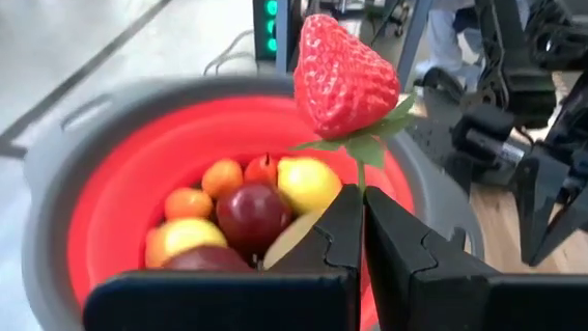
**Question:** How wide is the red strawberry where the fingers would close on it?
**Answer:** Probably around 3.1 cm.

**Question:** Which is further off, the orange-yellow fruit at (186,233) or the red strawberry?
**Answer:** The orange-yellow fruit lies farther out.

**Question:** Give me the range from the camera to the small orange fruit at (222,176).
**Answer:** About 22.7 cm.

